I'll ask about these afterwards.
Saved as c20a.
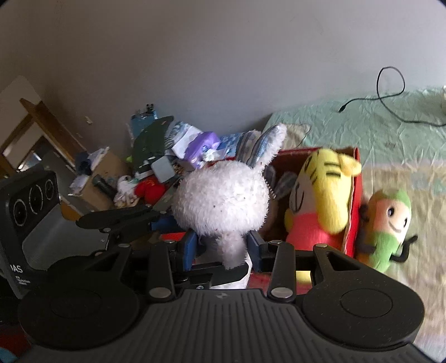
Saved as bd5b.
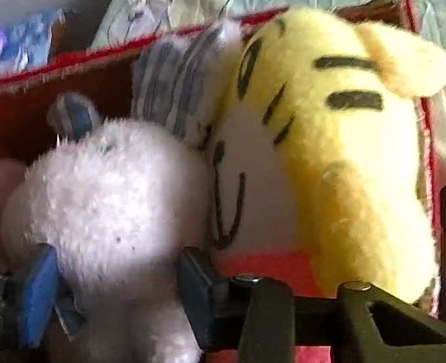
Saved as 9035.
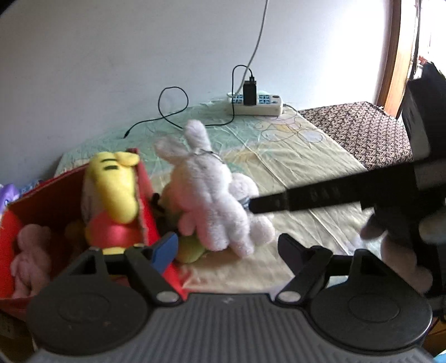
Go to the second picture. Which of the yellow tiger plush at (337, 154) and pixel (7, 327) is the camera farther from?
the yellow tiger plush at (337, 154)
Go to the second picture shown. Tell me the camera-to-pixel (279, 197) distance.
0.14 meters
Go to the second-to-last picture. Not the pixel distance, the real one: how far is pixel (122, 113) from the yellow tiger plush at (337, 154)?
0.17 meters
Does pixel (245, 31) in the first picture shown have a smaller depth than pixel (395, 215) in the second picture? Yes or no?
no
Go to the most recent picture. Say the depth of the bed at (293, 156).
0.44 meters
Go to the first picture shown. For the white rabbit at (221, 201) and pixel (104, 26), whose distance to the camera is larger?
pixel (104, 26)
